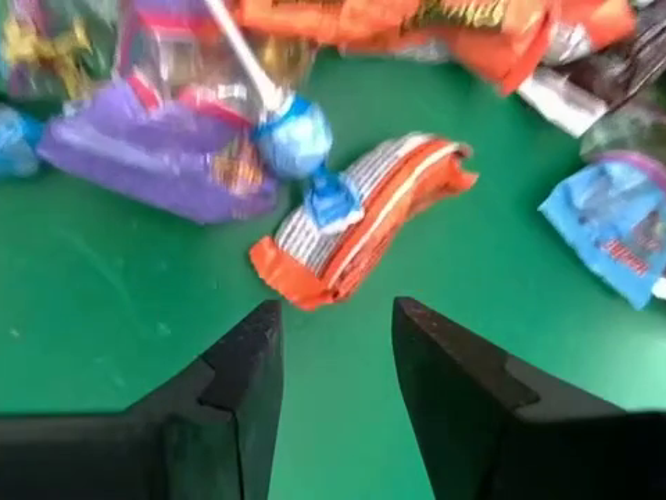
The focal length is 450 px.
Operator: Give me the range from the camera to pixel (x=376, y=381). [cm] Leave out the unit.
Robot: 16.9
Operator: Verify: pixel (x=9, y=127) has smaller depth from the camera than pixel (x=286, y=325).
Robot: yes
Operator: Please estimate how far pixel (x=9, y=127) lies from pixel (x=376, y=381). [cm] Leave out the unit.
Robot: 14.2
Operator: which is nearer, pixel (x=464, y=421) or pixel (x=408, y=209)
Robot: pixel (x=464, y=421)
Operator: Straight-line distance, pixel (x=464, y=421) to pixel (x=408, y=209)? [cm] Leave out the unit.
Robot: 8.0
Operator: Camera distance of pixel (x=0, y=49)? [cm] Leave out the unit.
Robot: 9.6
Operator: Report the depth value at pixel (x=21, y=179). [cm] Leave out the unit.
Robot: 12.3
